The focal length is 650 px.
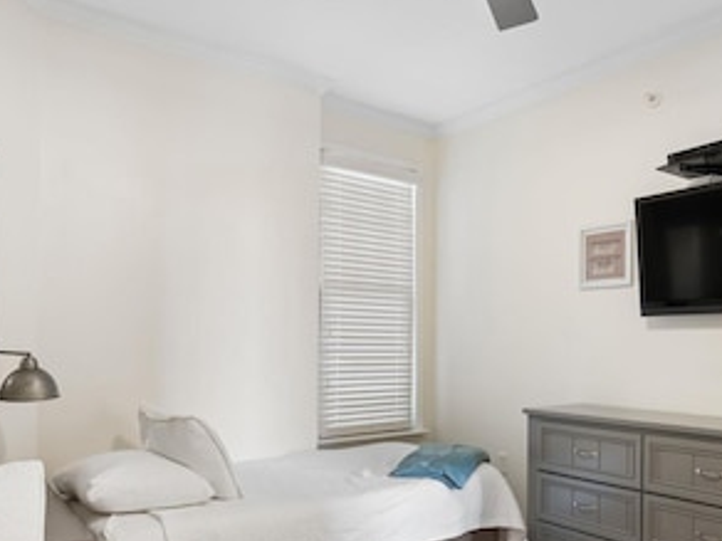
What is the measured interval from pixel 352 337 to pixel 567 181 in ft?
5.54

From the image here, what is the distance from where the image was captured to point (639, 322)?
10.8 feet

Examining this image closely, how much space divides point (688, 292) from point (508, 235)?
138 cm

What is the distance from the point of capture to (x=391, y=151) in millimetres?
4629

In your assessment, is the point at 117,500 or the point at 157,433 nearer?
the point at 117,500

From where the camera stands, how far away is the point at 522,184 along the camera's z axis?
4.08 m

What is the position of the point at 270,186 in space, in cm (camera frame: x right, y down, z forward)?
(-49, -46, 400)

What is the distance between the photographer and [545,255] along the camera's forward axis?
12.7ft

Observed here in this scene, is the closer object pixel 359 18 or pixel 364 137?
pixel 359 18

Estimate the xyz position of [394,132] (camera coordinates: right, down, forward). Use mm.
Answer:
(270, -927, 4660)

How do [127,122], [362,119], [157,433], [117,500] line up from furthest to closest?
[362,119] > [127,122] > [157,433] > [117,500]

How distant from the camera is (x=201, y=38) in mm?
3727

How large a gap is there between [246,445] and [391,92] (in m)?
2.32

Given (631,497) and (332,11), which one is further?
(332,11)

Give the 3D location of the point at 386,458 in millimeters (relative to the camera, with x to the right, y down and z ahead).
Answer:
(161, 1050, 3521)

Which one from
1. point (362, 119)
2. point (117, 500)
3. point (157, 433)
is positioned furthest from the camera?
point (362, 119)

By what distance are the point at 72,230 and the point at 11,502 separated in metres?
2.09

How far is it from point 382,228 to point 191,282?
55.2 inches

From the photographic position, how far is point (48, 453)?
3199mm

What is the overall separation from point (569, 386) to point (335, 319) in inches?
61.5

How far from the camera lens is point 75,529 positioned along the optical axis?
2279 millimetres

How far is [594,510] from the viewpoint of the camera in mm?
2764

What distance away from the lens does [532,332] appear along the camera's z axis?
3.92 metres
